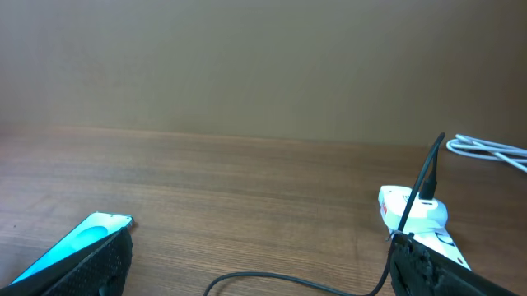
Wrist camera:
Relative to the hand, does the phone fall on the left or right? Tell me briefly.
=> Confirmed: left.
Going 0.09 m along the direction the fingers point: short of the phone still? (Y/N)
=> Y
